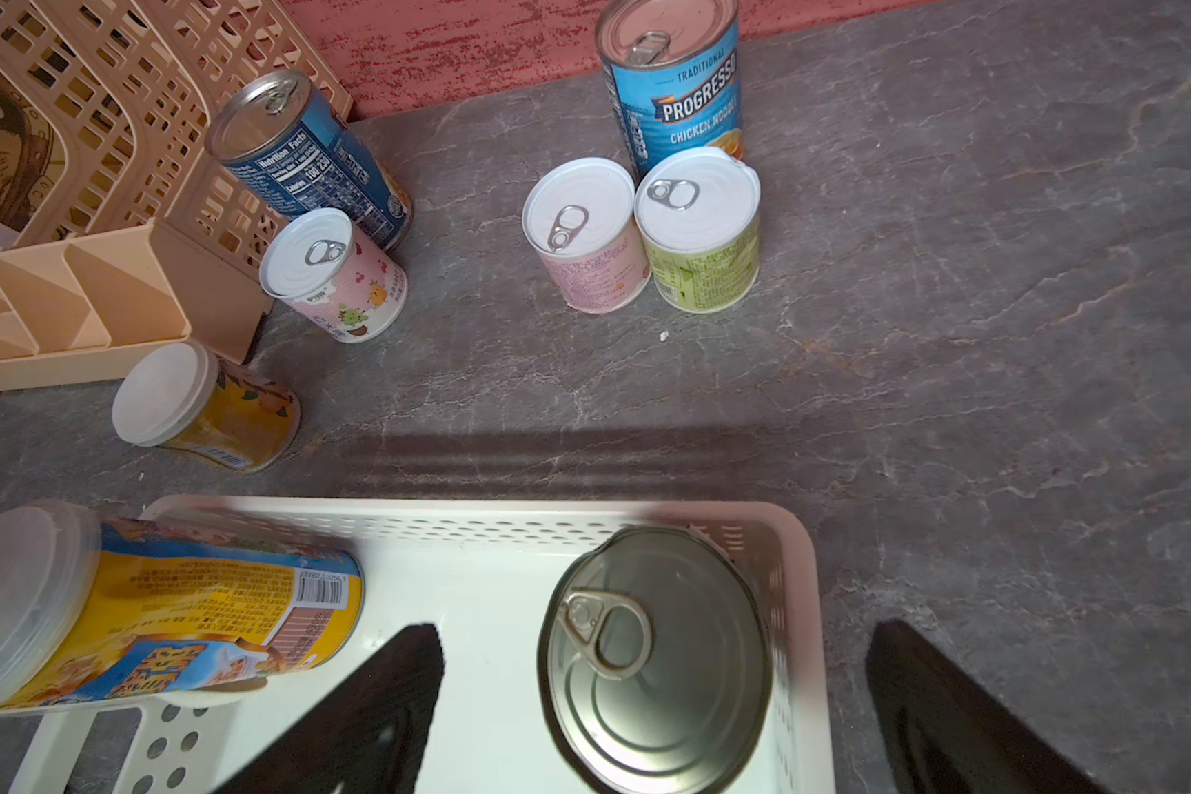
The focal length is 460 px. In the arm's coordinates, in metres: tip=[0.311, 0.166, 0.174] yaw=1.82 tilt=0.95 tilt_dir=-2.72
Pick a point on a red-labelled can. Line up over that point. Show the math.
Red-labelled can: at (655, 669)
Spot straight below the gripper: (691, 647)
Error right in the image ≈ -0.011 m
Error up in the image ≈ -0.007 m
Image right, in the arm's axes = (cos(yaw), sin(yaw)) = (cos(1.82), sin(1.82)) = (-0.247, 0.969)
Image up, in the arm's axes = (-sin(yaw), cos(yaw)) = (-0.969, -0.247)
Move = error right × image right + error up × image up = -0.011 × (-0.247, 0.969) + (-0.007) × (-0.969, -0.247) = (0.009, -0.009) m
Goal = tip + move = (0.311, 0.166) + (0.009, -0.009) = (0.320, 0.157) m
Length of the move = √(0.009² + (-0.009)²) = 0.013 m
Lined up to begin with (within 0.02 m)? 0.013 < 0.02, so yes
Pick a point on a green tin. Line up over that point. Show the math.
Green tin: at (699, 231)
Spot straight below the gripper: (691, 647)
Error right in the image ≈ 0.006 m
Error up in the image ≈ 0.198 m
Image right, in the arm's axes = (cos(yaw), sin(yaw)) = (cos(1.82), sin(1.82)) = (-0.247, 0.969)
Image up, in the arm's axes = (-sin(yaw), cos(yaw)) = (-0.969, -0.247)
Move = error right × image right + error up × image up = 0.006 × (-0.247, 0.969) + 0.198 × (-0.969, -0.247) = (-0.193, -0.043) m
Goal = tip + move = (0.311, 0.166) + (-0.193, -0.043) = (0.118, 0.123) m
Length of the move = √((-0.193)² + (-0.043)²) = 0.198 m
Lined up to begin with (within 0.02 m)? 0.198 ≥ 0.02, so no
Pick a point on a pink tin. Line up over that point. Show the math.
Pink tin: at (586, 233)
Spot straight below the gripper: (691, 647)
Error right in the image ≈ -0.064 m
Error up in the image ≈ 0.210 m
Image right, in the arm's axes = (cos(yaw), sin(yaw)) = (cos(1.82), sin(1.82)) = (-0.247, 0.969)
Image up, in the arm's axes = (-sin(yaw), cos(yaw)) = (-0.969, -0.247)
Move = error right × image right + error up × image up = -0.064 × (-0.247, 0.969) + 0.210 × (-0.969, -0.247) = (-0.188, -0.114) m
Goal = tip + move = (0.311, 0.166) + (-0.188, -0.114) = (0.123, 0.052) m
Length of the move = √((-0.188)² + (-0.114)²) = 0.220 m
Lined up to begin with (within 0.02 m)? 0.220 ≥ 0.02, so no
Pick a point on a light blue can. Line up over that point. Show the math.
Light blue can: at (674, 89)
Spot straight below the gripper: (691, 647)
Error right in the image ≈ -0.001 m
Error up in the image ≈ 0.265 m
Image right, in the arm's axes = (cos(yaw), sin(yaw)) = (cos(1.82), sin(1.82)) = (-0.247, 0.969)
Image up, in the arm's axes = (-sin(yaw), cos(yaw)) = (-0.969, -0.247)
Move = error right × image right + error up × image up = -0.001 × (-0.247, 0.969) + 0.265 × (-0.969, -0.247) = (-0.257, -0.066) m
Goal = tip + move = (0.311, 0.166) + (-0.257, -0.066) = (0.054, 0.100) m
Length of the move = √((-0.257)² + (-0.066)²) = 0.265 m
Lined up to begin with (within 0.02 m)? 0.265 ≥ 0.02, so no
